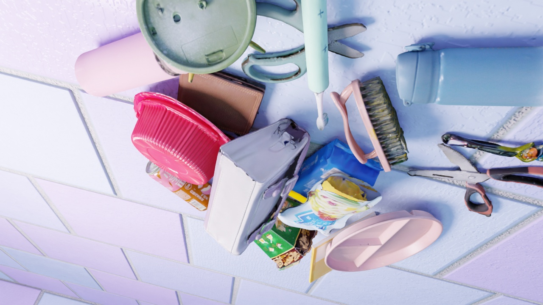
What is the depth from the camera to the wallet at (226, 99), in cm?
56.7
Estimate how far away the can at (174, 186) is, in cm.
76.7
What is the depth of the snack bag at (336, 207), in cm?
64.9
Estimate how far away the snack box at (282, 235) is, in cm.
80.0
